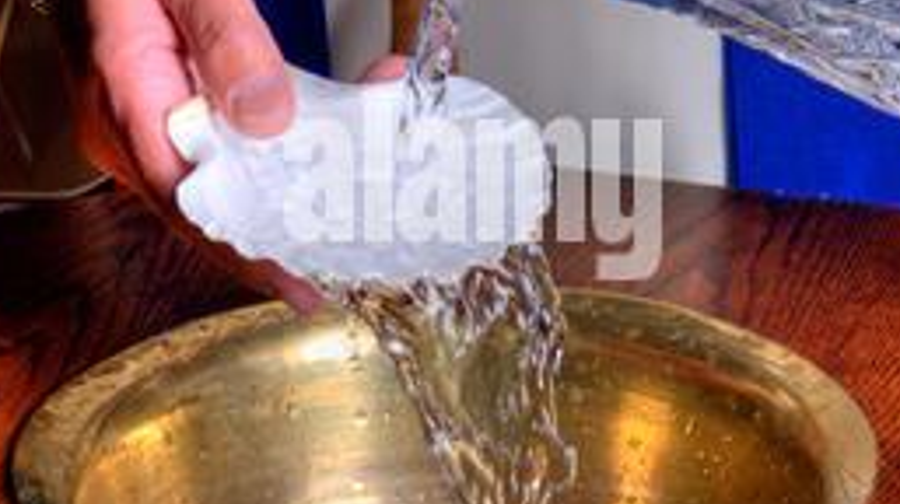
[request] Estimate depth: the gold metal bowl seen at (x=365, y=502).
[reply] roughly 105.6 centimetres
